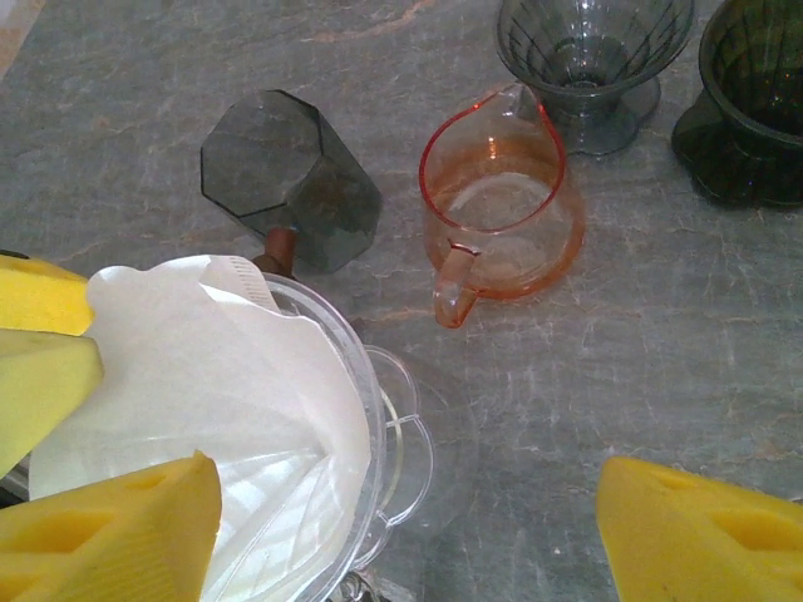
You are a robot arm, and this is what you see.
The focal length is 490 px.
The smoky octagonal dripper at pixel column 294, row 177 measures 8cm across.
Measured in 3D, the distance from the smoky octagonal dripper at pixel column 294, row 177 to the dark green dripper at pixel column 753, row 102 is 27cm.
The maximum extent of the smoky octagonal dripper at pixel column 294, row 177 is roughly 12cm.
The depth of the dark green dripper at pixel column 753, row 102 is 29cm.
The z-distance from the camera to the smoky octagonal dripper at pixel column 294, row 177 is 27cm.
